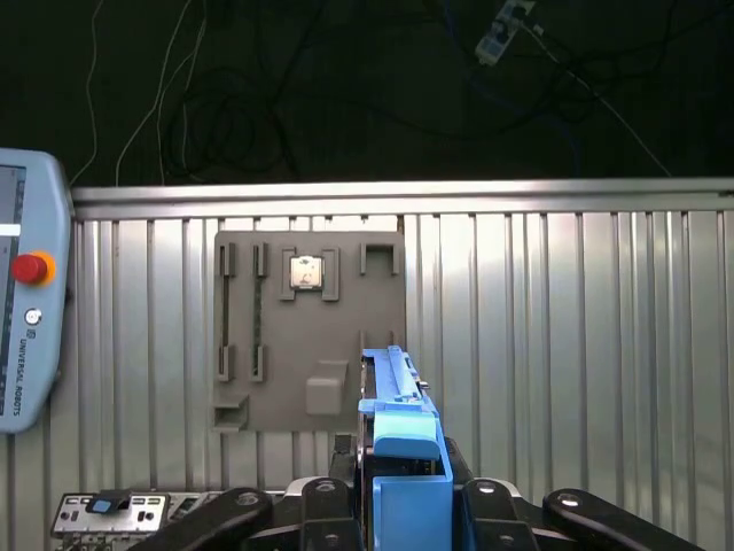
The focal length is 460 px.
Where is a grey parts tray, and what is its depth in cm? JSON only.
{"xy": [304, 299], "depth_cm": 49.1}
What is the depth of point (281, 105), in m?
1.342
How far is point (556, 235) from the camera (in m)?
0.505
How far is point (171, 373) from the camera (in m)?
0.502
